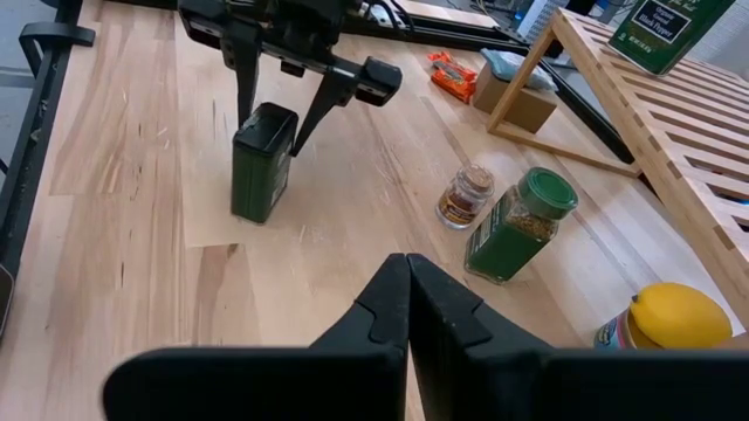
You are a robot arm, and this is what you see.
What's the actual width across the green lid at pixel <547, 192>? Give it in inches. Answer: 1.6 inches
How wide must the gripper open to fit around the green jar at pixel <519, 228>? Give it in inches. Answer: 1.9 inches
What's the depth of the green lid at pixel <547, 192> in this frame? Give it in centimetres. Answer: 28.6 centimetres
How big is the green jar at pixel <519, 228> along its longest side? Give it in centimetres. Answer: 11.0 centimetres
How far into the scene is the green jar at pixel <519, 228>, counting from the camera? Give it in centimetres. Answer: 30.0 centimetres
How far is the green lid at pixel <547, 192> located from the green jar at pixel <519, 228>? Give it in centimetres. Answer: 3.5 centimetres
